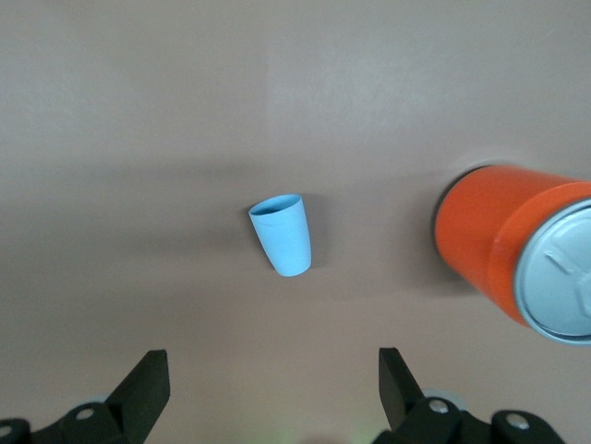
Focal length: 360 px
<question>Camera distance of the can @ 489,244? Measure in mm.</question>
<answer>402 mm.</answer>
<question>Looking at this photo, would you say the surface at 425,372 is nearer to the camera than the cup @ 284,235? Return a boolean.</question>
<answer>False</answer>
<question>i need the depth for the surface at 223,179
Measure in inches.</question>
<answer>21 in.</answer>
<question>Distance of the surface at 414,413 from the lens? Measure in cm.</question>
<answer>10 cm.</answer>
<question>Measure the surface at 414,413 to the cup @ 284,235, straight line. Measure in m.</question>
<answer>0.40 m.</answer>
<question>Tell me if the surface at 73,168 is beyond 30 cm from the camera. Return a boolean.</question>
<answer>True</answer>
